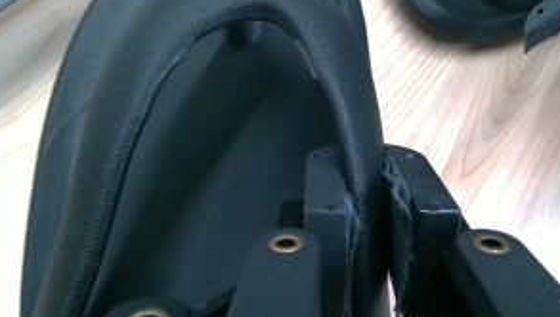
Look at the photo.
So which is further, point (x=377, y=304) or the slipper @ (x=155, y=165)?
Answer: slipper @ (x=155, y=165)
Does point (x=195, y=205) or point (x=83, y=256) sit farther from the camera?
Answer: point (x=195, y=205)
What is the depth value of point (x=90, y=256), in centimetres? Digits only.
Answer: 9
i need the depth for point (x=172, y=111)
Use centimetres. Digits only.
Answer: 15
Given 4 centimeters, is point (x=337, y=214) nearer the camera than that? Return a boolean.
Answer: false
how far away is point (x=83, y=256) from the slipper @ (x=155, y=165)
Use centimetres. Digits only.
Answer: 5
I'd like the distance from the camera to point (x=339, y=42). Use centimetres. Digits only.
Answer: 10
